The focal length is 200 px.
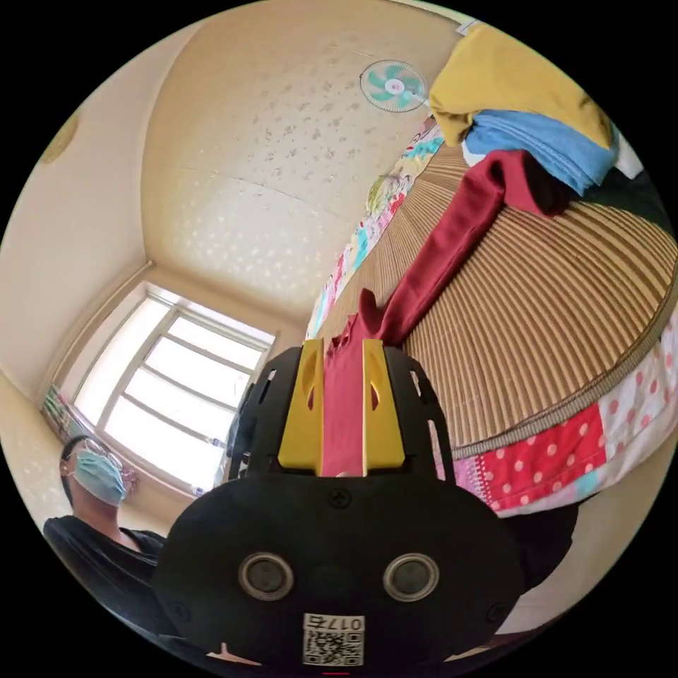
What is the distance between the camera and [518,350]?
0.14 m

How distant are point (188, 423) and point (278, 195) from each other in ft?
7.40

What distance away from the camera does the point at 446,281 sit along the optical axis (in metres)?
0.28

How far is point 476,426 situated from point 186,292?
286.9 cm

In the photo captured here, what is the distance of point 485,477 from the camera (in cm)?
12.6

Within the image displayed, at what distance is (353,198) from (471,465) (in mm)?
1740

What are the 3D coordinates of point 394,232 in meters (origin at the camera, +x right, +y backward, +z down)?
(0.197, -0.641, -0.415)

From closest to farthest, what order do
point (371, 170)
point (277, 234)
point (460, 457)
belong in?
point (460, 457) → point (371, 170) → point (277, 234)

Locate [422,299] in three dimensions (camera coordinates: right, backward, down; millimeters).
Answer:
(140, -317, -79)

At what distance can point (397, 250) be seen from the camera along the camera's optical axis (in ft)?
1.83

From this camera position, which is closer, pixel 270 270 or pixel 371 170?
pixel 371 170

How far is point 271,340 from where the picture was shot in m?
2.31

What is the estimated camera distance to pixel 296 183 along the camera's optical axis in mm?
1257

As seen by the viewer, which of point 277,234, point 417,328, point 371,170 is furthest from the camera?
point 277,234

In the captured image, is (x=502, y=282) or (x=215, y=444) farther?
(x=215, y=444)

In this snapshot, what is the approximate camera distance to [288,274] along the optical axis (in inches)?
77.03

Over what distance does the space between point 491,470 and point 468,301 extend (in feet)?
0.67

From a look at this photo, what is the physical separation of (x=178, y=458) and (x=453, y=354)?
223.3cm

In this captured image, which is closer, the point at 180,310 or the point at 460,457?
the point at 460,457

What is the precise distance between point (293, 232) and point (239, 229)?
22.17 inches

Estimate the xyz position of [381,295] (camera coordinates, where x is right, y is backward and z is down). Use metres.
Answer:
(0.115, -0.549, -0.144)

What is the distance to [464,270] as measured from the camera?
25.6 centimetres

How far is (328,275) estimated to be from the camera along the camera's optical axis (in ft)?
6.29
